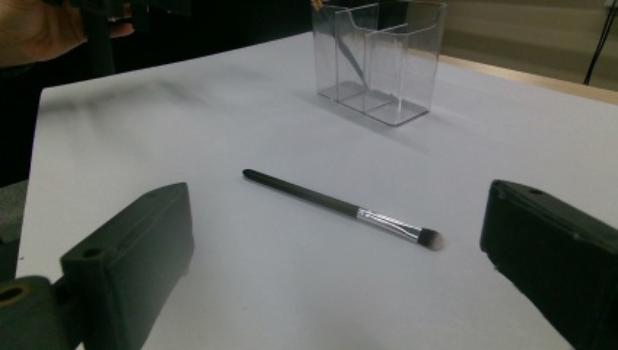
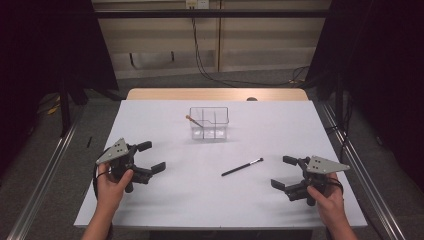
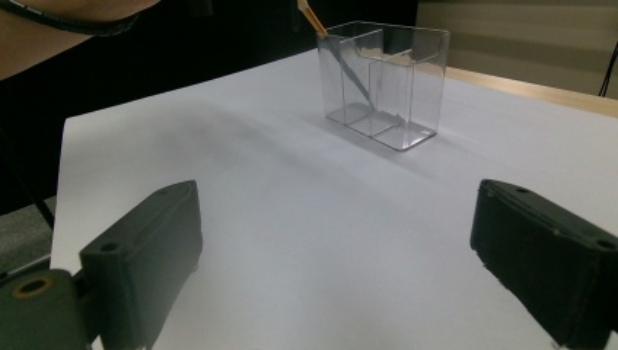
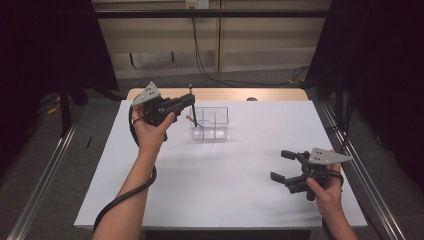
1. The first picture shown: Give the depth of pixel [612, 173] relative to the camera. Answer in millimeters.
The depth is 227 mm.
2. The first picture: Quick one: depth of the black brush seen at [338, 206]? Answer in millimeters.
I'd say 212 mm.
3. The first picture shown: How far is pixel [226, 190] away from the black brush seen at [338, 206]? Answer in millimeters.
Roughly 89 mm in a straight line.
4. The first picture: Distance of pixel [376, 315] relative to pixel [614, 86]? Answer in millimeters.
Around 1436 mm, point to point.
